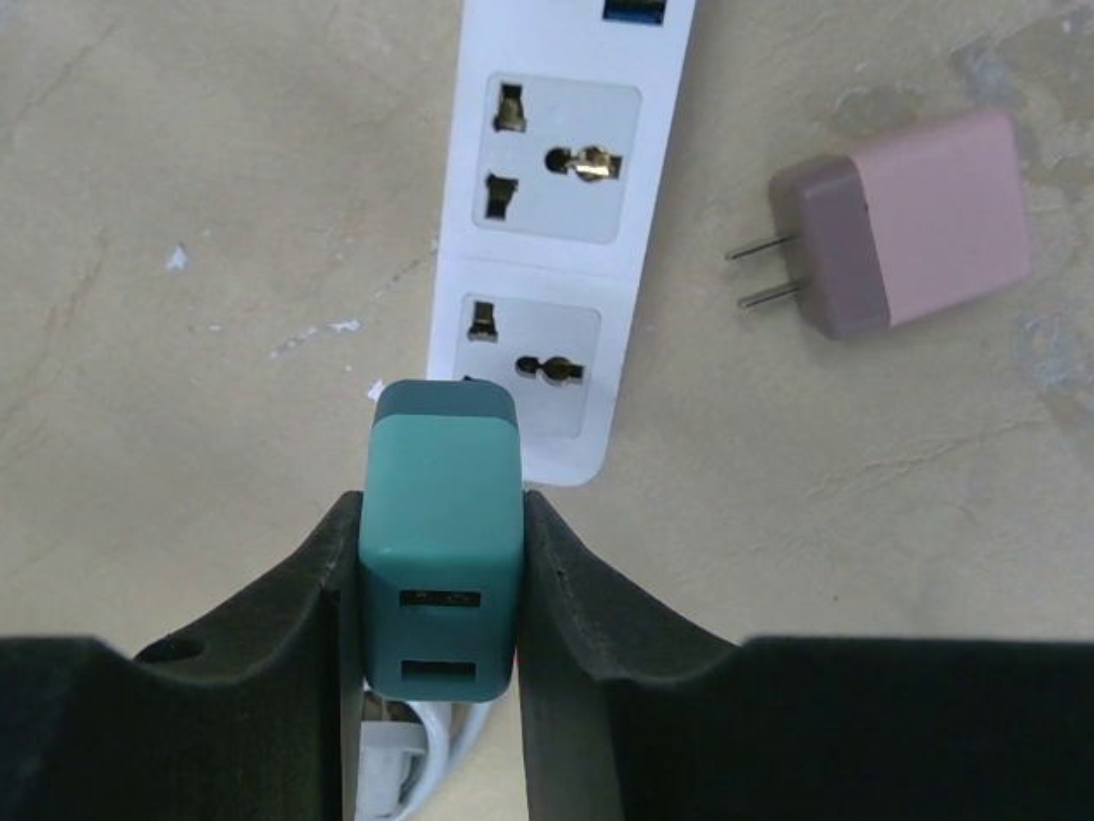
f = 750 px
I need the actual distance from the teal two-port plug @ (445, 470) to the white power strip @ (567, 61), not the on-screen one. I need it in m. Number only.
0.098

Looking at the picture, what's the actual width of the teal two-port plug @ (445, 470) (m)? Number only.
0.024

Determine the length of the teal two-port plug @ (445, 470). I need it in m. Number only.
0.055

Guess how far the teal two-port plug @ (445, 470) is from the lens. I need it in m. Number only.
0.122

